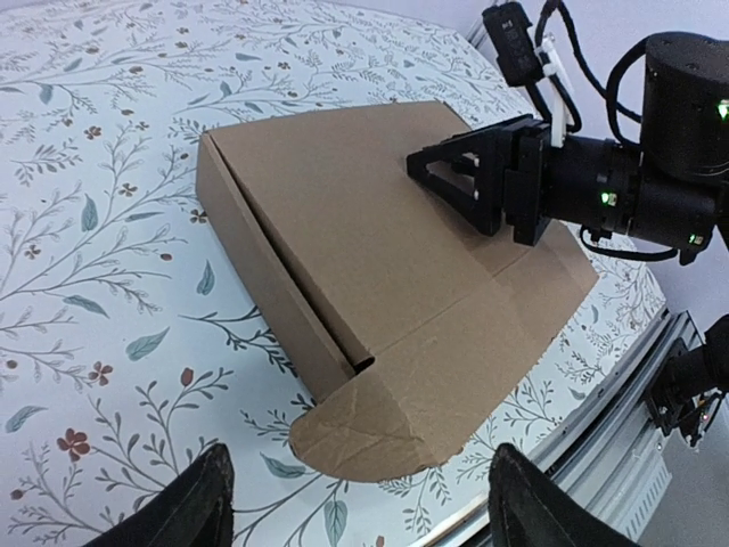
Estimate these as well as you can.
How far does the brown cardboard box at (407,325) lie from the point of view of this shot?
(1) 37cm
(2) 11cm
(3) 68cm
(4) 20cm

4

